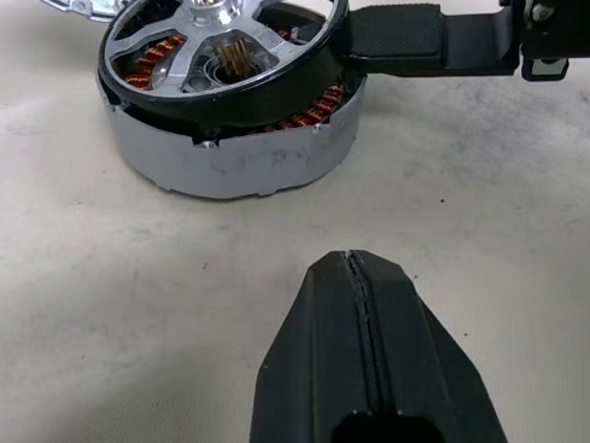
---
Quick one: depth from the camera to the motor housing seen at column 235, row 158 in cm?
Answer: Around 14.1 cm
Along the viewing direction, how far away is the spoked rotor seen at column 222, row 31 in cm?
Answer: Around 14.9 cm
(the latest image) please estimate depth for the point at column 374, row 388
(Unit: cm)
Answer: Around 6.0 cm
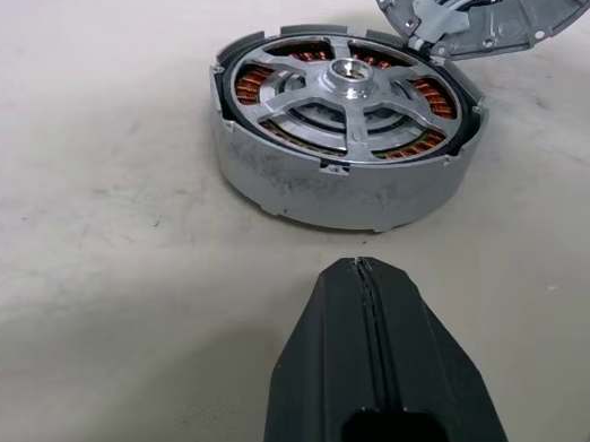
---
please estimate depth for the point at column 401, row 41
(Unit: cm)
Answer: Around 17.3 cm
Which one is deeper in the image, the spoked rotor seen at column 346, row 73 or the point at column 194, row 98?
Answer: The point at column 194, row 98
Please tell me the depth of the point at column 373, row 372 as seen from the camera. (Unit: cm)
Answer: Around 6.0 cm
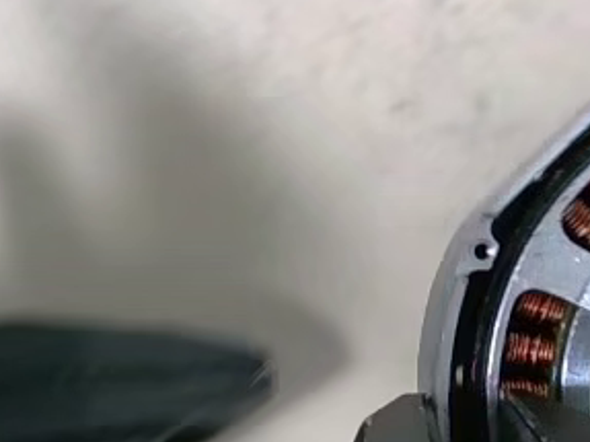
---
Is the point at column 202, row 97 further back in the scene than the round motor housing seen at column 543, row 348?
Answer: Yes
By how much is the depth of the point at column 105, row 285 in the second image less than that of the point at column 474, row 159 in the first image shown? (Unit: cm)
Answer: 5.7 cm
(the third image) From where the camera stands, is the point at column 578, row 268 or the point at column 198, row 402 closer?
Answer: The point at column 578, row 268
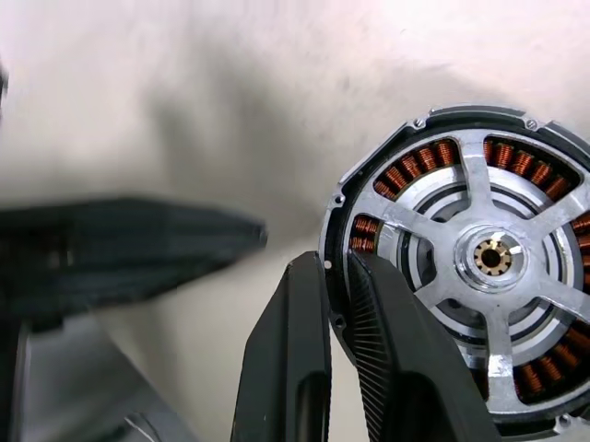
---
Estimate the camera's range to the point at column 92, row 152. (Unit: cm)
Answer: Around 16.6 cm
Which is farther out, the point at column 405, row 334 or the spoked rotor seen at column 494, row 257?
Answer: The spoked rotor seen at column 494, row 257
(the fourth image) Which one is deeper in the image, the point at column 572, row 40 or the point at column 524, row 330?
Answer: The point at column 572, row 40
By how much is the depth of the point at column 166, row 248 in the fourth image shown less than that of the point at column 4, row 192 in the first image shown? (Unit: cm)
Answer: 6.2 cm
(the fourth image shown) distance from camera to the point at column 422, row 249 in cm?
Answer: Around 9.7 cm
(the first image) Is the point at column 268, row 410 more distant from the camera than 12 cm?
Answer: No
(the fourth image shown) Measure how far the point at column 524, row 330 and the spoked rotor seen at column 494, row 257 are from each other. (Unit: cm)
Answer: Around 1.9 cm
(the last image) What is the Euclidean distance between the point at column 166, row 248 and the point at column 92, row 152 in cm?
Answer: Around 9.9 cm
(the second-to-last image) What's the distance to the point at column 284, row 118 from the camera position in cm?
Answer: Around 16.8 cm
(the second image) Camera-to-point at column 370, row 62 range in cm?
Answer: Around 16.6 cm
